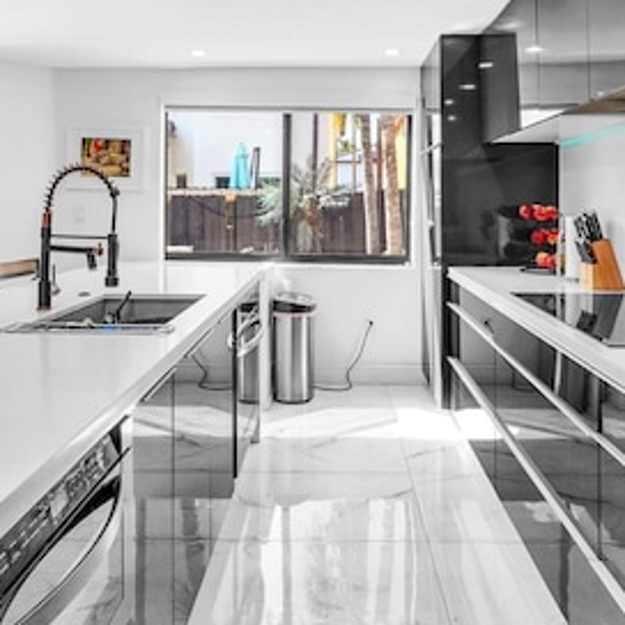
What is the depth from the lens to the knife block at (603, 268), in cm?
323.5
